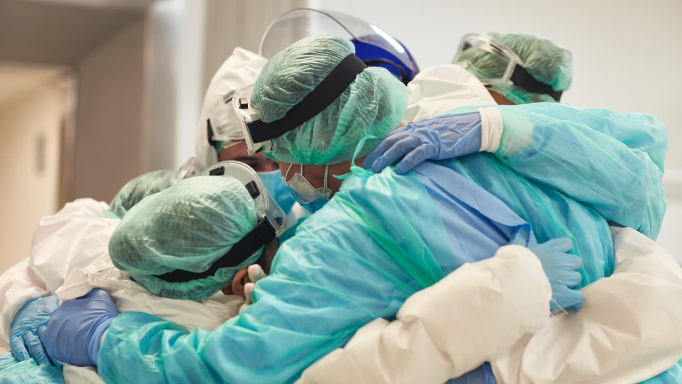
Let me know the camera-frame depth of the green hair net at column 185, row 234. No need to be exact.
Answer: roughly 1.4 meters
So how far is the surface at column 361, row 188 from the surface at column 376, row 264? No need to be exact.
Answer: roughly 0.1 meters
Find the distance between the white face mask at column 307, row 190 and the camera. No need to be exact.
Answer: roughly 1.5 meters
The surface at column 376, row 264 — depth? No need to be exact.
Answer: roughly 1.3 meters
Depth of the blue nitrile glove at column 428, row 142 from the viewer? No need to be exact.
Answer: roughly 1.3 meters
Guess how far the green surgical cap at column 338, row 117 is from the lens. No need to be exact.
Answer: roughly 1.4 meters
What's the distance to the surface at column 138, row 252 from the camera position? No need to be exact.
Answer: roughly 1.4 meters
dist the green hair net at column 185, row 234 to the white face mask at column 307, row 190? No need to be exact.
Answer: roughly 0.2 meters
